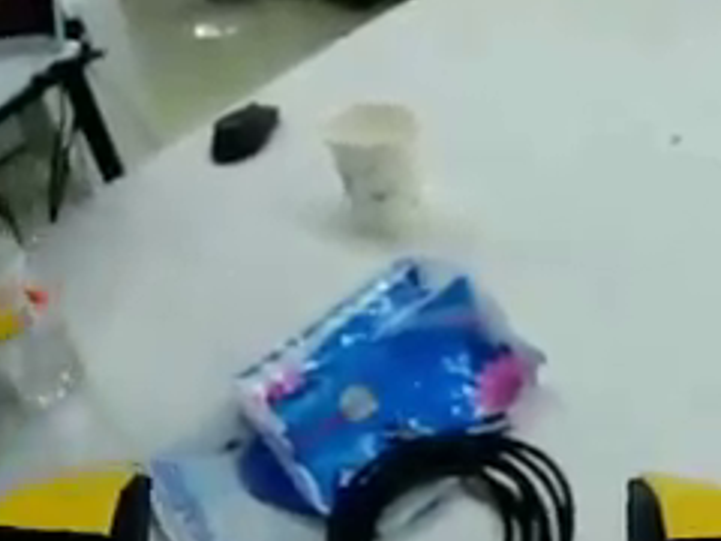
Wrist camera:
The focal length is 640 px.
estimated depth of the cup at pixel <374, 136> (centimetres)	49.1
the cup at pixel <374, 136> real width (centimetres)	5.9
the cup at pixel <374, 136> length (centimetres)	10.3
